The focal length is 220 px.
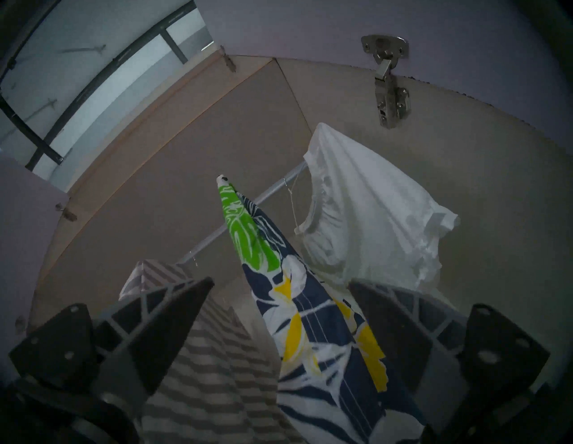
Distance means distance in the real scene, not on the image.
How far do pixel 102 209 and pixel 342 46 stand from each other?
580mm

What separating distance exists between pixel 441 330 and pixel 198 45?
11.778 ft

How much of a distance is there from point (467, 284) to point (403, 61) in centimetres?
39.8

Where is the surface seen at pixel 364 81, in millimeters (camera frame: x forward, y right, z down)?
(266, 106, -181)

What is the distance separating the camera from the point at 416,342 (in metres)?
0.07

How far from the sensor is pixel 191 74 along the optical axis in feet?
2.72

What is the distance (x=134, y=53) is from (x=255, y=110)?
2.13 meters

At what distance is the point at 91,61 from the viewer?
4.874 ft

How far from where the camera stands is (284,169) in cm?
60.4

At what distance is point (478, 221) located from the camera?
237 mm

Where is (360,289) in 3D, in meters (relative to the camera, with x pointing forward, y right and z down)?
(0.101, 0.037, 0.034)

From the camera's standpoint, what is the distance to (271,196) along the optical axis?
0.61 m

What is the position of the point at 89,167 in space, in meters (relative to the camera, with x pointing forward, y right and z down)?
(0.826, -0.851, -0.228)

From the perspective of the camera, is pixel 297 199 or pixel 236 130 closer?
pixel 236 130

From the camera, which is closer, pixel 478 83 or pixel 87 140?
pixel 478 83

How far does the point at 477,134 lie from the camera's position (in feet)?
0.56

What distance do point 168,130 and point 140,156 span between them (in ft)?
0.56

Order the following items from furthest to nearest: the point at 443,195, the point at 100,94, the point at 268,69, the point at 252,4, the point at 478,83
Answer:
the point at 100,94
the point at 268,69
the point at 252,4
the point at 443,195
the point at 478,83

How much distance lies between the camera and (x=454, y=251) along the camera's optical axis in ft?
1.10

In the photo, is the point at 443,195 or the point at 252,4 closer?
the point at 443,195

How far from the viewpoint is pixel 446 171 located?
0.24 metres

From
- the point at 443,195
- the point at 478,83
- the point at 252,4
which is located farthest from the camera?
the point at 252,4

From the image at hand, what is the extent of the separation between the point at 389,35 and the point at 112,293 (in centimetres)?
85.6
